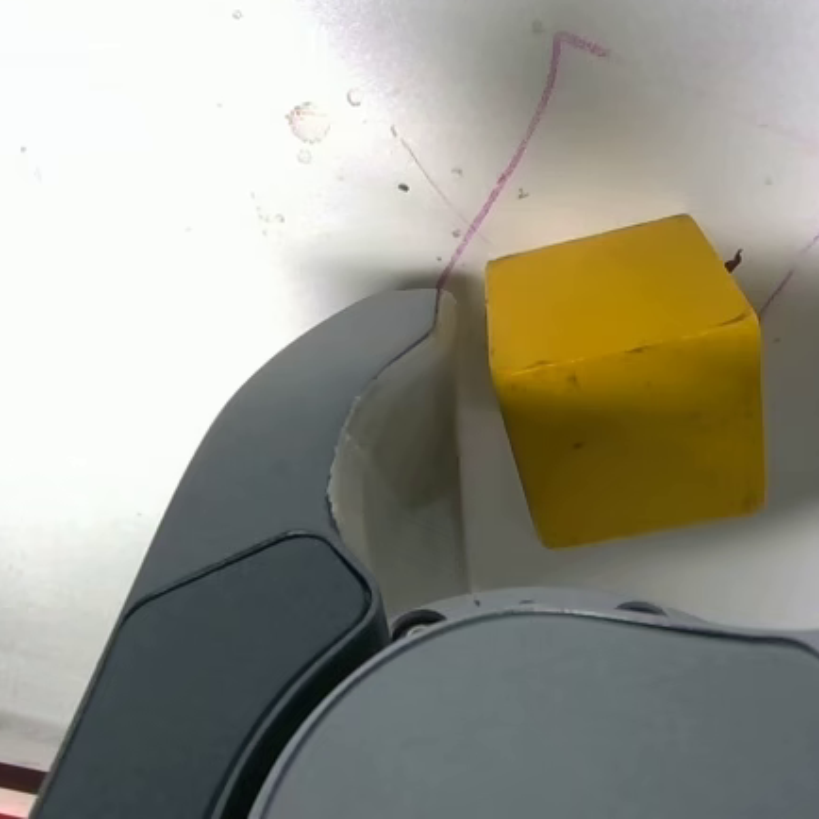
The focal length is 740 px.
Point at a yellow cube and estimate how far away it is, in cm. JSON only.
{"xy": [625, 376], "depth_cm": 11.3}
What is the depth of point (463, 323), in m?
0.154
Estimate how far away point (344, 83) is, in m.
0.127
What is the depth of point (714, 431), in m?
0.119
